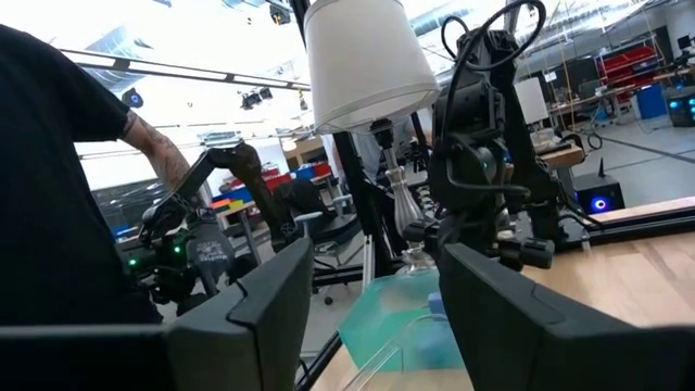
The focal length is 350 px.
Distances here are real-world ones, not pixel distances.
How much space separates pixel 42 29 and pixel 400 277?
10.653 feet

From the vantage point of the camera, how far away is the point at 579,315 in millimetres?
61

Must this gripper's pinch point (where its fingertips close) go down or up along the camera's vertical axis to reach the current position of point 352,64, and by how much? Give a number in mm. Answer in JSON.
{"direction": "up", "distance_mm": 229}

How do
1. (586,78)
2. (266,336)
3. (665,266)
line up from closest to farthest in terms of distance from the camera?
1. (266,336)
2. (665,266)
3. (586,78)

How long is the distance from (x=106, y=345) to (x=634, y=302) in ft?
1.948

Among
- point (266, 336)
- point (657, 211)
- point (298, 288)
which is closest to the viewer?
point (266, 336)

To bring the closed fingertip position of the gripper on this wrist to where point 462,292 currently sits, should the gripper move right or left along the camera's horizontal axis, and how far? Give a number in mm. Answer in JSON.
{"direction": "right", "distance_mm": 18}

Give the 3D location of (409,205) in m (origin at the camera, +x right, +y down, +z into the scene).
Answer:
(0.124, 0.025, 0.689)

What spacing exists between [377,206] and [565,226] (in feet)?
1.265

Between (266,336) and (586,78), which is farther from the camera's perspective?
(586,78)

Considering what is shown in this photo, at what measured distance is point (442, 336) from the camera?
1.437ft

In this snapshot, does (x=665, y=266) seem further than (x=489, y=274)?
Yes

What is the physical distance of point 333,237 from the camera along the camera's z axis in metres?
3.012

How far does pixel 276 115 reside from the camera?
5484mm

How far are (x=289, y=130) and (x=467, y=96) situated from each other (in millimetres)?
5297

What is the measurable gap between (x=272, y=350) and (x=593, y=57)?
20.248 ft

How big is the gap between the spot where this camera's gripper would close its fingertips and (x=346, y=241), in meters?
3.055

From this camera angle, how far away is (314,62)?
634mm

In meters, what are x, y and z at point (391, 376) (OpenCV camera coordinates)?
(0.060, 0.243, 0.468)

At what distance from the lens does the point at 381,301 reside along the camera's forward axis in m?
0.642

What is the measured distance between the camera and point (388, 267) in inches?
32.40

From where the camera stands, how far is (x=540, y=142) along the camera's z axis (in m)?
2.078

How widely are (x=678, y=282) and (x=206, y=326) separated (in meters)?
0.625

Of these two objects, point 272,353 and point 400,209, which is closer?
point 272,353

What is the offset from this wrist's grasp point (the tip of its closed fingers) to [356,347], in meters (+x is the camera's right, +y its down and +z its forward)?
(0.005, 0.203, 0.397)

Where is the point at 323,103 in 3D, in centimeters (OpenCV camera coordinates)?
(-4.0, -15.8, 62.5)

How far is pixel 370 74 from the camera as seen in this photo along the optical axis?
0.574 m
